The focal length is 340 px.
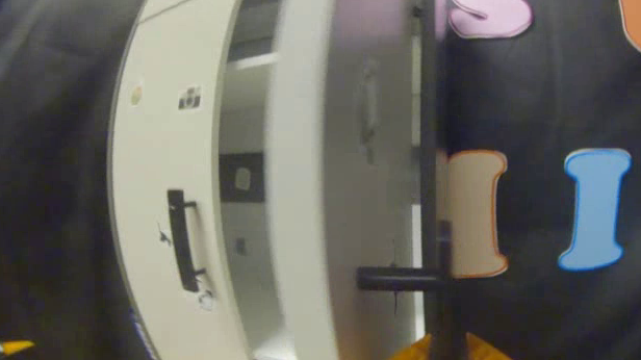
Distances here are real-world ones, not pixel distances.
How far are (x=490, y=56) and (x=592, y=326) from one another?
770 mm

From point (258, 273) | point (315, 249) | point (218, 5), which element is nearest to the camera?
point (315, 249)

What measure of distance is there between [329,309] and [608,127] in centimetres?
70.9

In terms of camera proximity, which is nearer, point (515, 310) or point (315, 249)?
point (315, 249)

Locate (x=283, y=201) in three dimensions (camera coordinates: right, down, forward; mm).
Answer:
(-13, 8, 116)

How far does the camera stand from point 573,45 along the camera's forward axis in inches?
19.91

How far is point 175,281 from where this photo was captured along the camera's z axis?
41.1 cm

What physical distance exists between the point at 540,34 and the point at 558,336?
0.82 metres

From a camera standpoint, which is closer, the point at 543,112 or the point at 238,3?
the point at 238,3

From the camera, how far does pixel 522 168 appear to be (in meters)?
0.58

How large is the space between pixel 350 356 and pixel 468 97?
2.094ft

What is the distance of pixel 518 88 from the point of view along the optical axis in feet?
1.87

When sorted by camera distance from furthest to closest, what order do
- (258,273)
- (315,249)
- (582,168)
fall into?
(258,273) → (582,168) → (315,249)

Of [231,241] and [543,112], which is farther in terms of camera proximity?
[231,241]

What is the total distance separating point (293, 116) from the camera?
0.382 feet

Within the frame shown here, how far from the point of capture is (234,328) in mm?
397

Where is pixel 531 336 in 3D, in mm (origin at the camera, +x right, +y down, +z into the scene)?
(470, 436, 596)

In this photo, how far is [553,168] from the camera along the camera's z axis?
55.1 centimetres

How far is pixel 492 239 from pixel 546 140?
10.44 inches

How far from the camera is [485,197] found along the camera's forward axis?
60.6 cm

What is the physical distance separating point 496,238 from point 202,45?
0.66 metres

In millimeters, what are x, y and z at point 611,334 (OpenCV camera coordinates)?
(674, 449, 501)

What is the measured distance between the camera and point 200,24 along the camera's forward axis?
14.93 inches
